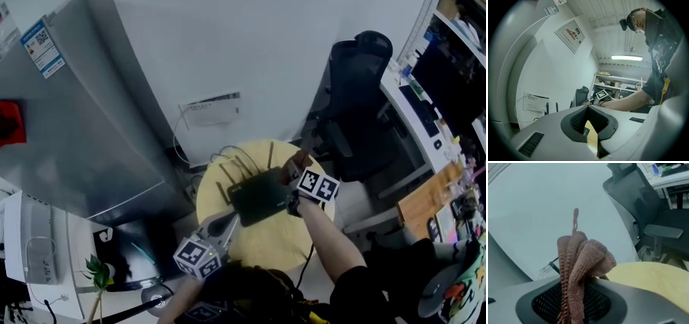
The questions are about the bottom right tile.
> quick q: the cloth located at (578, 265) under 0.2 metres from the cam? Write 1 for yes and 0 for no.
1
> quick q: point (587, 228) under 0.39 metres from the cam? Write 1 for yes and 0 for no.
0
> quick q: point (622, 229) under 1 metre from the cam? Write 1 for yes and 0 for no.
1
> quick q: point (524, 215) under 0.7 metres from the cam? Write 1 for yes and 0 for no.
1
